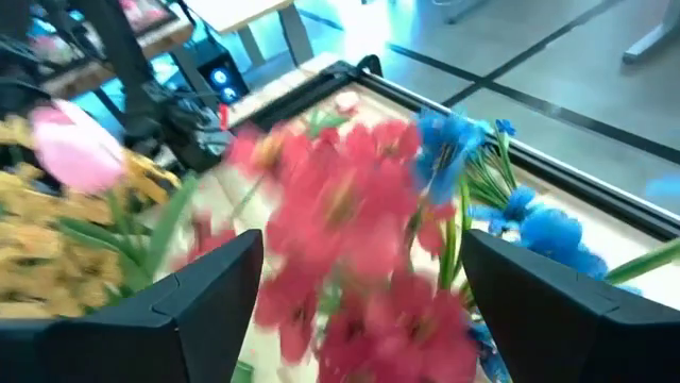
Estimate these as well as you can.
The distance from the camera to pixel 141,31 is 140 cm.
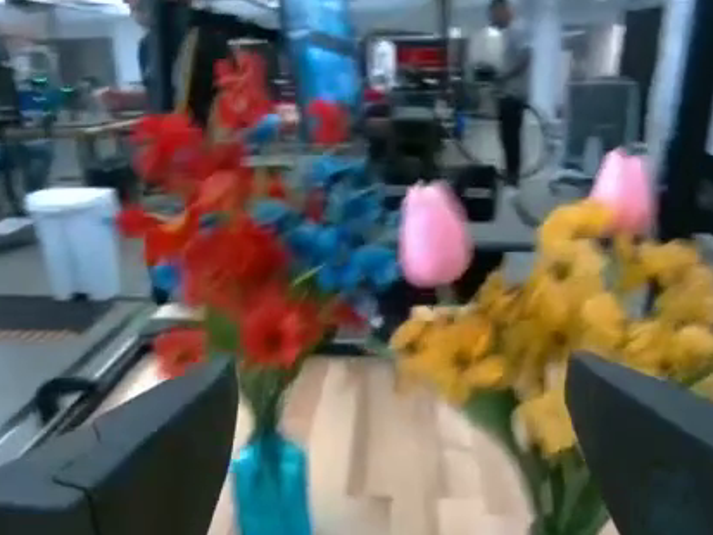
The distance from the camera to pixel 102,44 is 448 cm.
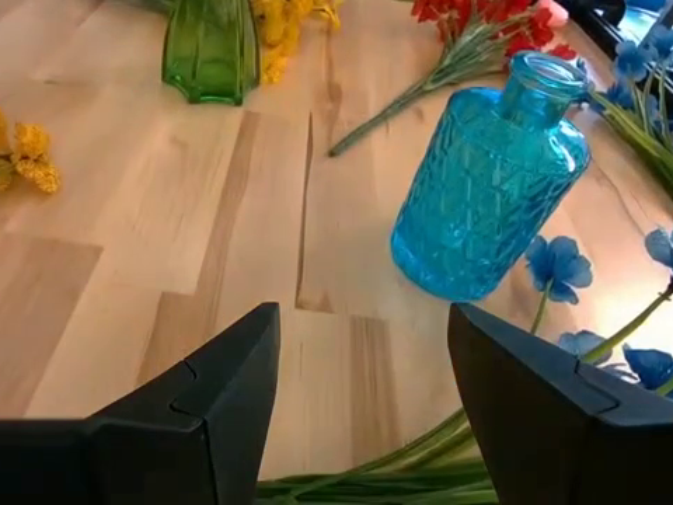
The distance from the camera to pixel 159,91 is 27 cm.
